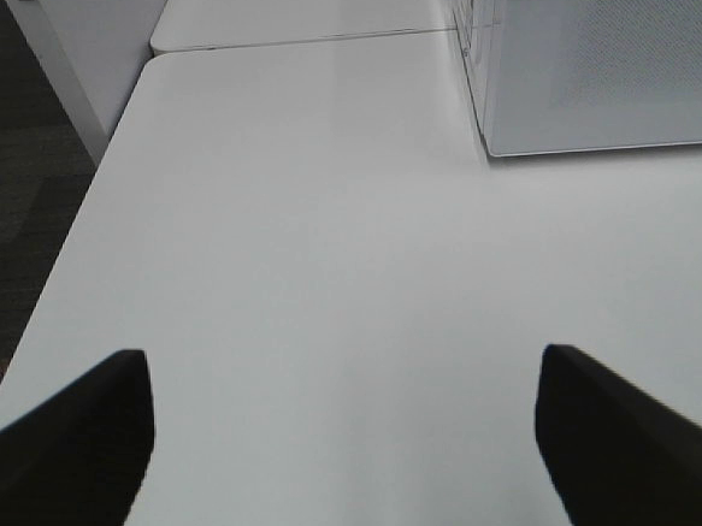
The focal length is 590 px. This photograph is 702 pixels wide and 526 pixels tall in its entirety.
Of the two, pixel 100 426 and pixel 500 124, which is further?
pixel 500 124

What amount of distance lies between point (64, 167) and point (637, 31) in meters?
1.539

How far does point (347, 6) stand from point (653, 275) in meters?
0.491

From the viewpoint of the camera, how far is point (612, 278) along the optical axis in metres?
0.423

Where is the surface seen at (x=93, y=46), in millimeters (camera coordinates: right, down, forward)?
(-255, -215, 581)

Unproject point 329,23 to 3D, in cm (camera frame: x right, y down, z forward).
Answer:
(-2.6, -28.6, 69.9)

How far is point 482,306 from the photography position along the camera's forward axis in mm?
421

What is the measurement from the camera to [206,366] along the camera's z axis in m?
0.412

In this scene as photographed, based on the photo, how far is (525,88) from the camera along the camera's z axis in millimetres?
437

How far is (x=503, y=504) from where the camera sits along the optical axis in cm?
33.7

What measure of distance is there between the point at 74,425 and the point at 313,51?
2.068 feet

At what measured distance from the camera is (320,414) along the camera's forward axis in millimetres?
381

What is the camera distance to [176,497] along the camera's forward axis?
0.357 m

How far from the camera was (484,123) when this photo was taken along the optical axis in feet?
1.607

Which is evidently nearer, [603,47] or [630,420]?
[630,420]

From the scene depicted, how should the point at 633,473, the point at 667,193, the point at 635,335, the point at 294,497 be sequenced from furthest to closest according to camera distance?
the point at 667,193 → the point at 635,335 → the point at 294,497 → the point at 633,473

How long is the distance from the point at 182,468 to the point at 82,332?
0.140 metres

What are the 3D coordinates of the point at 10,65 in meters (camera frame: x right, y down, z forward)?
(-1.145, -0.664, 1.975)

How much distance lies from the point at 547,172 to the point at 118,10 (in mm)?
482

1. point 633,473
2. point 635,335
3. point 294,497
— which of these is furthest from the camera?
point 635,335

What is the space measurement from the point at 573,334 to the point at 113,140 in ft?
1.522

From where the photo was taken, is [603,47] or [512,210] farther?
[512,210]

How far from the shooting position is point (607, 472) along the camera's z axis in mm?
97
